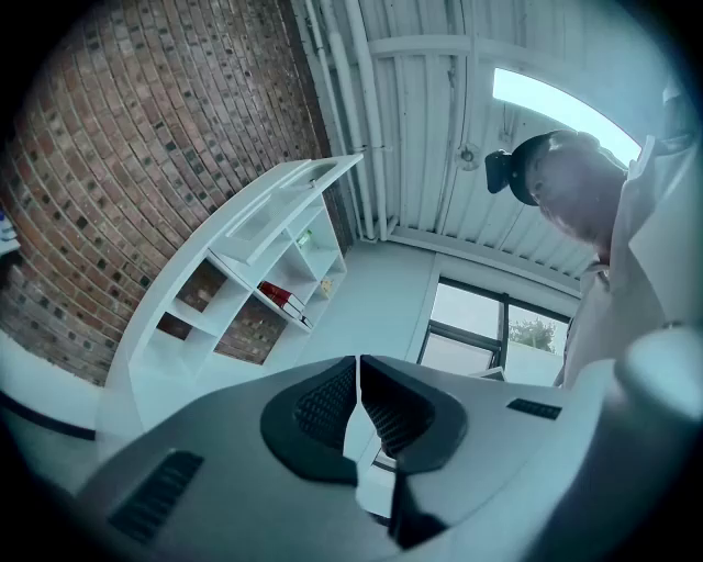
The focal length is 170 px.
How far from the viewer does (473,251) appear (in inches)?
64.54

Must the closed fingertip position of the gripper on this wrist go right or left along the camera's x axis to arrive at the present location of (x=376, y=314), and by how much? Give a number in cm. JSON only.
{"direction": "right", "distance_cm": 21.9}

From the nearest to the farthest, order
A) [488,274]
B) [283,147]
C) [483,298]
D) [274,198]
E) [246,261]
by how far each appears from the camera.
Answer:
[246,261] → [274,198] → [283,147] → [488,274] → [483,298]

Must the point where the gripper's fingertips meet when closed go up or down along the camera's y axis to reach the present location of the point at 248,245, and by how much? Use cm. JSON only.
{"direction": "up", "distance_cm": 13.5}

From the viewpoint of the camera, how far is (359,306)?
162.2 cm

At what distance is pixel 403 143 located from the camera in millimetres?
1234

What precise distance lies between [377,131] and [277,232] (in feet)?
3.812

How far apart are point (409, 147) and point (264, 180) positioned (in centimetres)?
132.1

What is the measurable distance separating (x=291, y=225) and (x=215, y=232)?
0.465 m

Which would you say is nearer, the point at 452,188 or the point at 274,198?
the point at 274,198

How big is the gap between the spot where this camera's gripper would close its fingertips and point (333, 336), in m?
1.471

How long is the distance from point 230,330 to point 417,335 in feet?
4.796

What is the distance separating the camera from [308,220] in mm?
906

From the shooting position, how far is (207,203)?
610mm

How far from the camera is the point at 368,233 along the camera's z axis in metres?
1.839

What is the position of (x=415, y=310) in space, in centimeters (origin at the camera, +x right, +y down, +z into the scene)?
(60.6, 31.0, 152.0)

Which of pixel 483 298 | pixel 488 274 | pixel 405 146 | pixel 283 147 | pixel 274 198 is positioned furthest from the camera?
pixel 483 298

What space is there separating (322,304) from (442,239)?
5.055 feet

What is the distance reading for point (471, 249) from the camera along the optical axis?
1.657 metres

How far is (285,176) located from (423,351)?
188.1 cm

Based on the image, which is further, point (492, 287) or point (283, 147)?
point (492, 287)

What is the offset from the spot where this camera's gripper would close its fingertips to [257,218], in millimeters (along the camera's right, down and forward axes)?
(-393, -293, 495)

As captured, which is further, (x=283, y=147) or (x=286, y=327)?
(x=286, y=327)

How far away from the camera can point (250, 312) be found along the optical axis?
1036 mm

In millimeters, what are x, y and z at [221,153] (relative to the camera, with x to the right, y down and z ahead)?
(-636, -608, 569)

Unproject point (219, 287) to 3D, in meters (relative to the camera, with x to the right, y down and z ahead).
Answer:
(-0.744, 0.052, 0.787)

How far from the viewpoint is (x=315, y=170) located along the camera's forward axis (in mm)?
702
